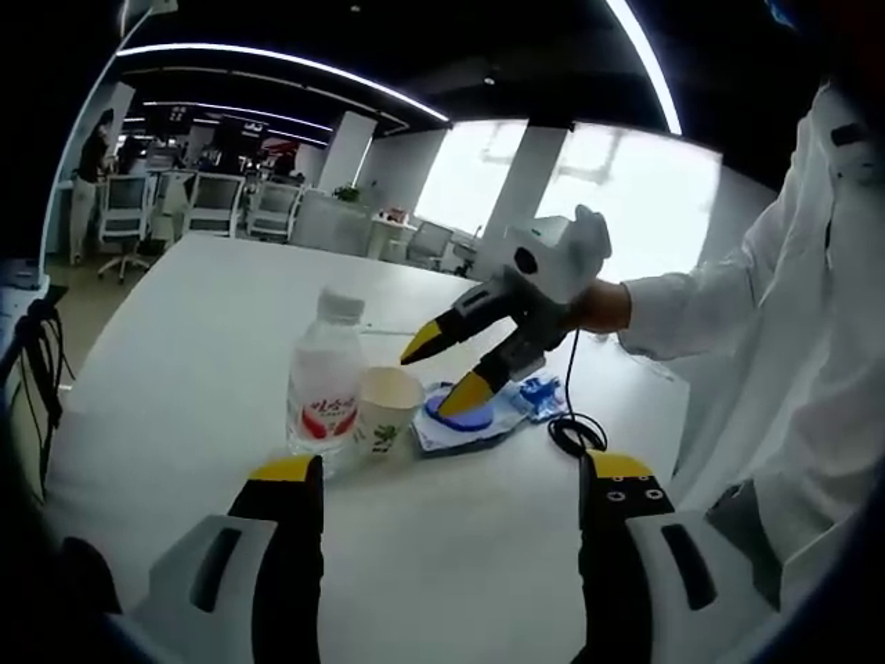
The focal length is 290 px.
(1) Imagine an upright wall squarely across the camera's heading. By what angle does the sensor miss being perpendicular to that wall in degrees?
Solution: 69
